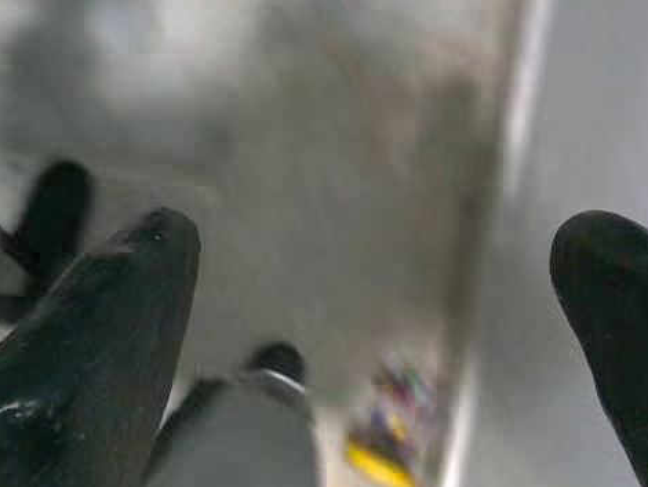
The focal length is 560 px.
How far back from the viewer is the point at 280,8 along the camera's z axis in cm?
65.9

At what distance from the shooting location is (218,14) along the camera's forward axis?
0.65m

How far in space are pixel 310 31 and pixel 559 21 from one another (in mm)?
275

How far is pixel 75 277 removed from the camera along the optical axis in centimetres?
7.3

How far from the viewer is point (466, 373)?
0.62 m

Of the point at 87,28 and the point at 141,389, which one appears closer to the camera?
the point at 141,389

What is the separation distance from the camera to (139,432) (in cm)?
7.9

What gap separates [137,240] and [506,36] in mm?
652

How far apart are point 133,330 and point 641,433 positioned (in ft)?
0.23

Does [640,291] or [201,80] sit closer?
[640,291]

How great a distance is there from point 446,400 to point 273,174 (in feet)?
1.05

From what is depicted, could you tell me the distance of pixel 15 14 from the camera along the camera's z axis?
643 millimetres

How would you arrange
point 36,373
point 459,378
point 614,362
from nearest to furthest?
point 36,373
point 614,362
point 459,378

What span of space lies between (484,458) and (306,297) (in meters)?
0.25

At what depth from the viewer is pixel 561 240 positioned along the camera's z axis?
0.10 metres

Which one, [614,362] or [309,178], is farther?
[309,178]

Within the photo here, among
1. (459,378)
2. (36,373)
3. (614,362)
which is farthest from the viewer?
(459,378)

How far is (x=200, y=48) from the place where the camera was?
2.142ft

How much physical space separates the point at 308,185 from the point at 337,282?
4.57 inches

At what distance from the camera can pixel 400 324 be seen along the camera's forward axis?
0.66m

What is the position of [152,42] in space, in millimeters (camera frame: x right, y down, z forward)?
(-201, -236, 650)

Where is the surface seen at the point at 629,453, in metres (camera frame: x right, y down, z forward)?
(0.043, 0.029, 0.083)

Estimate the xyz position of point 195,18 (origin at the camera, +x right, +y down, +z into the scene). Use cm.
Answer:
(-15.2, -26.5, 65.3)
